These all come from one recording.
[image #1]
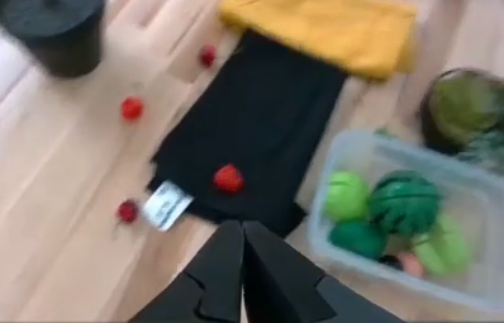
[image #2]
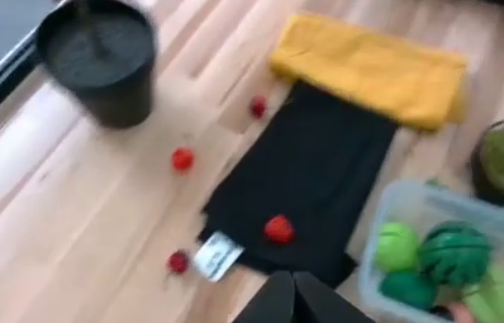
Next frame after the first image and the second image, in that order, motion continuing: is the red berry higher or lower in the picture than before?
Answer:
lower
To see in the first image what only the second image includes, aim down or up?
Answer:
up
